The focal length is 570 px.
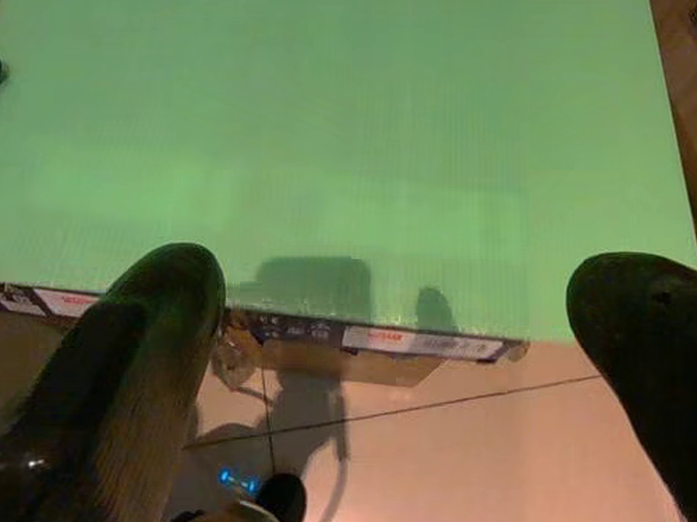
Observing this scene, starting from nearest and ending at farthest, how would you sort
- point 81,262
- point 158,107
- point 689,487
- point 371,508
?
point 689,487 < point 81,262 < point 158,107 < point 371,508

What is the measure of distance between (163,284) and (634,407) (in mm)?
73

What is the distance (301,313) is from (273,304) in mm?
13

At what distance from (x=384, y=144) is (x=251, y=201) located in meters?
0.07

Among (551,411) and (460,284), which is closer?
(460,284)

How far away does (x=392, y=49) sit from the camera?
30.3cm

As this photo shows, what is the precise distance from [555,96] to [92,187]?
0.24 metres

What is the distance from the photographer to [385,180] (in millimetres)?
272

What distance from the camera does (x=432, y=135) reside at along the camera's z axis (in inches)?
11.13

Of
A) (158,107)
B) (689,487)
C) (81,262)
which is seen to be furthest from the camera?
(158,107)

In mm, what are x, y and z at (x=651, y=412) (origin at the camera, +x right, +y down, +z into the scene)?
(43, 22, 81)

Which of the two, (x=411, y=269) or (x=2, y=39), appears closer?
(x=411, y=269)

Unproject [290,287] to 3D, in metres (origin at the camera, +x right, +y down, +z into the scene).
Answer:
(-0.026, 0.012, 0.249)

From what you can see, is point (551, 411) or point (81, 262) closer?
point (81, 262)

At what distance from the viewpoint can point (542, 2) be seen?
1.060 feet

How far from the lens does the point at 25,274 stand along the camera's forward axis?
9.63 inches

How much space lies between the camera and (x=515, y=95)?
0.969 feet

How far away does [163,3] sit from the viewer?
309 mm

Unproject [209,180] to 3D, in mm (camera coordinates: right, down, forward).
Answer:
(-66, -39, 267)

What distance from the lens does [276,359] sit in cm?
72.5

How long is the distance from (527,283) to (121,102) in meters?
0.22

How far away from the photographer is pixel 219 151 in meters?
0.27

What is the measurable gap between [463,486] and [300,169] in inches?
23.48
